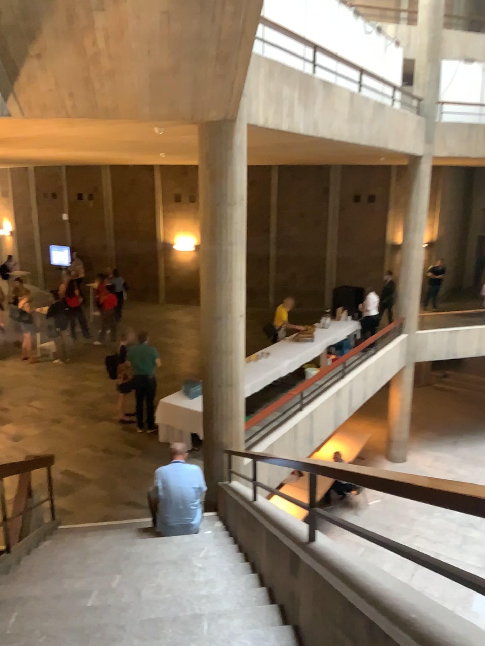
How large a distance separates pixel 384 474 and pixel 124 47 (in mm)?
4109

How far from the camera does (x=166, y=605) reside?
10.5 feet

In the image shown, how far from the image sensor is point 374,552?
2.31 m

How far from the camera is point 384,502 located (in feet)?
7.74

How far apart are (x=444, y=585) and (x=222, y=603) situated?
5.91 feet

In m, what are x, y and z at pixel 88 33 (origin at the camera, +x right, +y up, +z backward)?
(-1.22, 2.26, -4.32)

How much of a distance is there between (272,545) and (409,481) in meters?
1.99

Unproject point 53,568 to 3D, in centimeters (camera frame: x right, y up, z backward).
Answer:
(-145, -194, -418)

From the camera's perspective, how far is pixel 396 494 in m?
1.60

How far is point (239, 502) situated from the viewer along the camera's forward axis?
14.7ft

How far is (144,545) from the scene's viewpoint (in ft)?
15.6

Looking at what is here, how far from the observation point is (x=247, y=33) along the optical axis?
4496mm

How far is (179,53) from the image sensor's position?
4.53 m

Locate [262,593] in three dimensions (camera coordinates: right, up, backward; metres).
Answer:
(0.13, -1.72, -3.36)

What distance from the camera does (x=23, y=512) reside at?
4.80m
